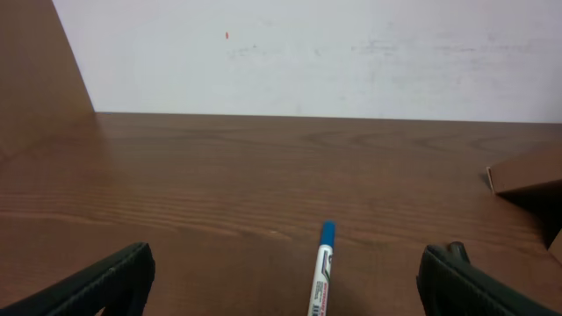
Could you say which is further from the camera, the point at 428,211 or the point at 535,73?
the point at 535,73

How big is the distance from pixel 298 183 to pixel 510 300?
1.205 ft

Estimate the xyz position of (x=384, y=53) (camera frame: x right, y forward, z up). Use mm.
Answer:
(195, 547, 202)

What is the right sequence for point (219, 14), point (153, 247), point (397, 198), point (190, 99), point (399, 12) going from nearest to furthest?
point (153, 247)
point (397, 198)
point (399, 12)
point (219, 14)
point (190, 99)

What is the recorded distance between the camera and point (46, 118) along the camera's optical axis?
58.8 cm

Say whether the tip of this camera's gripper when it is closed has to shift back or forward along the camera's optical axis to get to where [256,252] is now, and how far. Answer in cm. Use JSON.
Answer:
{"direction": "forward", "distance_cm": 21.9}

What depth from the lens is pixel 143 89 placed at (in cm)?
67.1

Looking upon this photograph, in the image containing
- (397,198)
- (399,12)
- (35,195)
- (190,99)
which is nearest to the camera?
(397,198)

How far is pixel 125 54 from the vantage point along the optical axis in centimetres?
63.2

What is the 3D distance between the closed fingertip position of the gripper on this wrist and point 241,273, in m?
0.22

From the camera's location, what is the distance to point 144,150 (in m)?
0.54

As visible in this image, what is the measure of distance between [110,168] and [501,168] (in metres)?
0.60

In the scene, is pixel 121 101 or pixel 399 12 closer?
pixel 399 12

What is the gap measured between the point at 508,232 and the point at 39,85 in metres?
0.82

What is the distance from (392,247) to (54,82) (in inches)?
28.61

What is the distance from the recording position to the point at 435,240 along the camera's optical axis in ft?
1.05

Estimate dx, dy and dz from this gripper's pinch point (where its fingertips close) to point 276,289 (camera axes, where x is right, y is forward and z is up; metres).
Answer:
(-0.006, 0.179, -0.092)

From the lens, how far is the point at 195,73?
629mm

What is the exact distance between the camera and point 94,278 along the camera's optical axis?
0.07 m

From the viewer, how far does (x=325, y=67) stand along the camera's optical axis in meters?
0.58

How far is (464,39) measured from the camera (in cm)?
51.3

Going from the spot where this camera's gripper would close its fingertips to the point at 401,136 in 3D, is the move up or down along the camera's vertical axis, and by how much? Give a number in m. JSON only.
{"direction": "up", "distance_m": 0.076}

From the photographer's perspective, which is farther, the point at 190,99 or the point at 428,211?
the point at 190,99

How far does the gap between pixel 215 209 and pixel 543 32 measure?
622mm

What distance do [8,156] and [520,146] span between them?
917mm

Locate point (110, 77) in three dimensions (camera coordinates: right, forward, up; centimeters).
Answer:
(-40.8, 66.8, 19.2)

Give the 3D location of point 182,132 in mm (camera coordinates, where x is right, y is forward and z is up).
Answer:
(-213, 602, 56)
